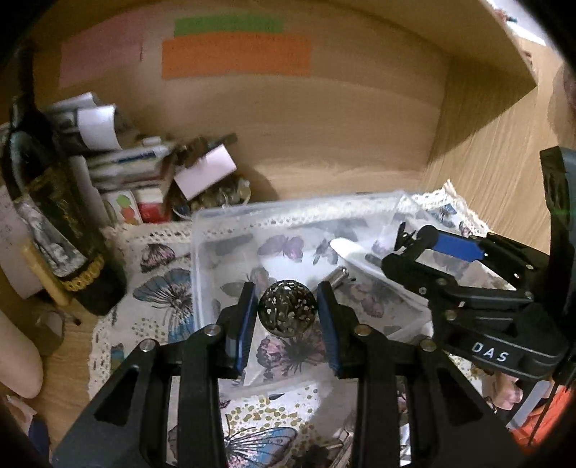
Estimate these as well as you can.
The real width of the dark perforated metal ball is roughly 3 cm.
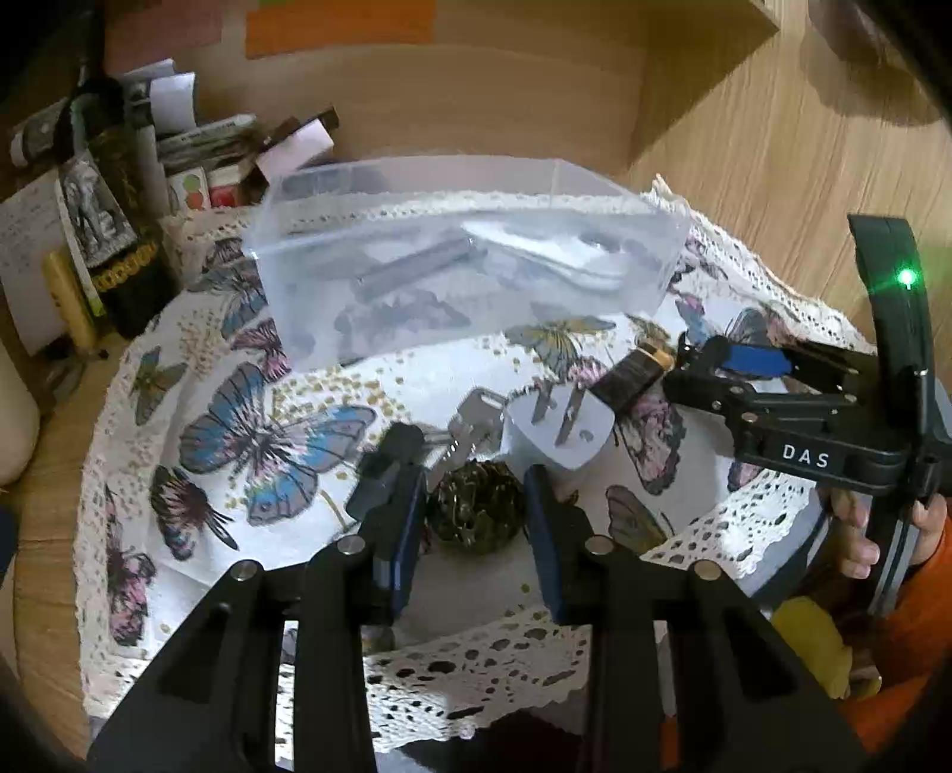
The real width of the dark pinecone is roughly 3 cm.
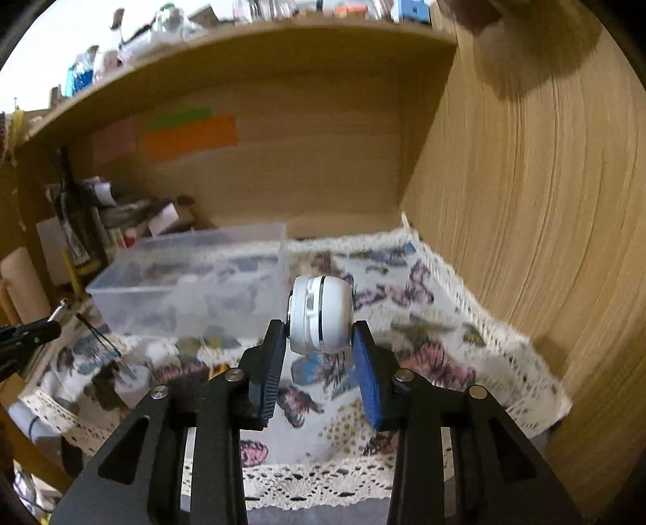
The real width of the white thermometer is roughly 3 cm.
